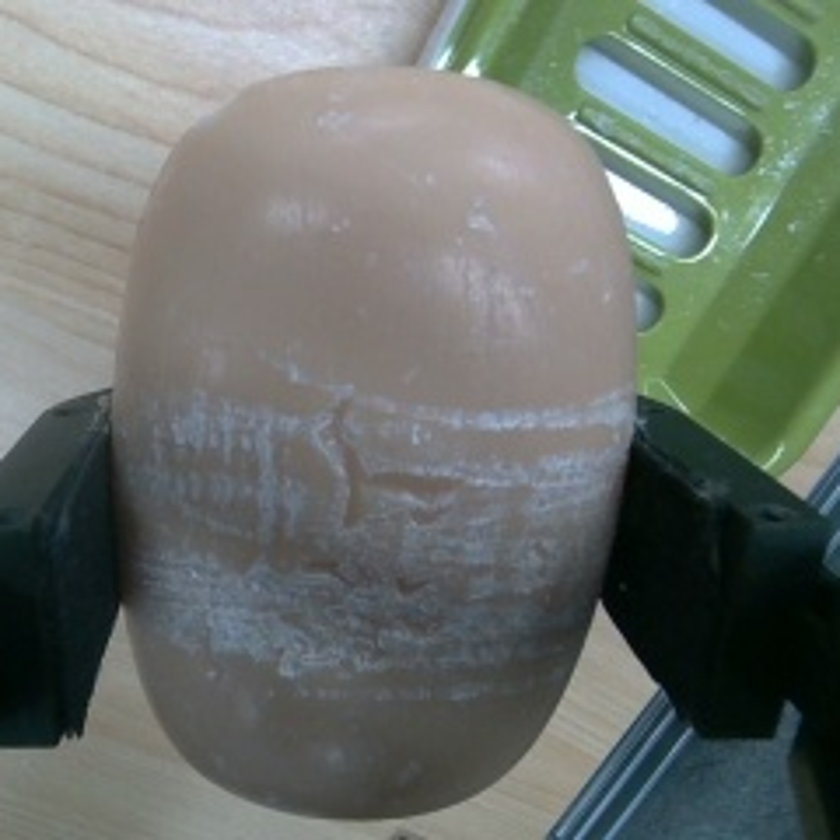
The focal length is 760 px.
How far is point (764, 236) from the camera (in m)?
0.152
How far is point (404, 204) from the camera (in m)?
0.065
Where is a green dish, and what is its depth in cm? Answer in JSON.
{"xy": [824, 145], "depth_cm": 14.8}
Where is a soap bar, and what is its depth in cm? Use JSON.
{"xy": [376, 404], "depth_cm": 6.8}
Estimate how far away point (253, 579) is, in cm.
7.5
